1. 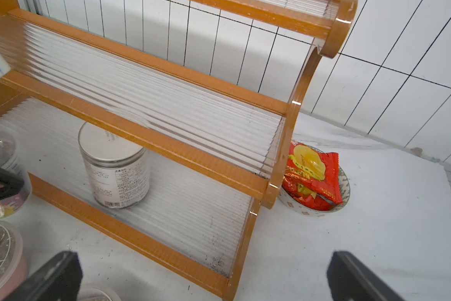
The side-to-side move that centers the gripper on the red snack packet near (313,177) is 16.3 centimeters right.
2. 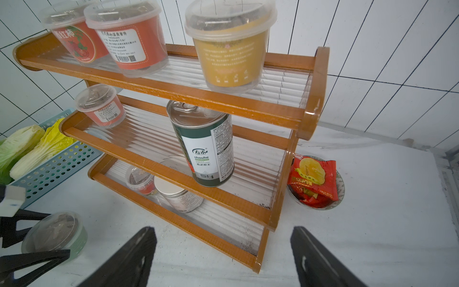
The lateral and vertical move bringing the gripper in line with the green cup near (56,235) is 29.5 centimeters left and 17.3 centimeters down.
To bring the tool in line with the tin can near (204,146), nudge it left.
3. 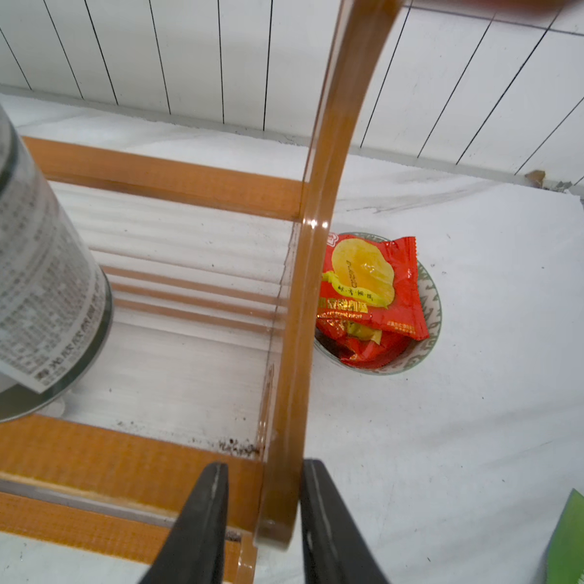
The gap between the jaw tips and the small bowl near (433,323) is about 22.1 centimeters.
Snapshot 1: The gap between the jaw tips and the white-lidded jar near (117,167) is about 23.8 centimeters.
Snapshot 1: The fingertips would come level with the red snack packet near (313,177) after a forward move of 25.1 centimeters.
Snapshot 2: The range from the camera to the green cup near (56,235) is 28.1 centimeters.
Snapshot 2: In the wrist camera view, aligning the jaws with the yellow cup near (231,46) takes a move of 0.5 centimeters right and 9.5 centimeters up.
